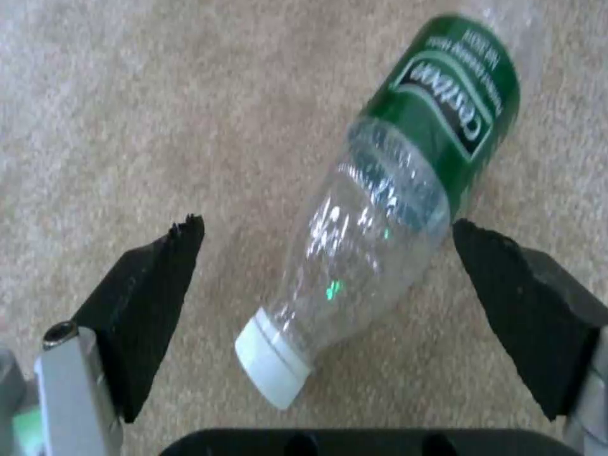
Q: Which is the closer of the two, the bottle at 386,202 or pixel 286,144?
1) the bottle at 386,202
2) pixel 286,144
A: 1
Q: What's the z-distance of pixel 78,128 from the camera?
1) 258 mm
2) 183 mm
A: 1
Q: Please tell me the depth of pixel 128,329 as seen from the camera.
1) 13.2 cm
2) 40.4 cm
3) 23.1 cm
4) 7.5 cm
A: 4
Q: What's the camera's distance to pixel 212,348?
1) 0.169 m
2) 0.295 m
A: 1
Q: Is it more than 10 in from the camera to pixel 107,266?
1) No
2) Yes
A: 1
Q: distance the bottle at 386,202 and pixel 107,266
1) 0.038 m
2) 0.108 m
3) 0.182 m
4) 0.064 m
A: 3
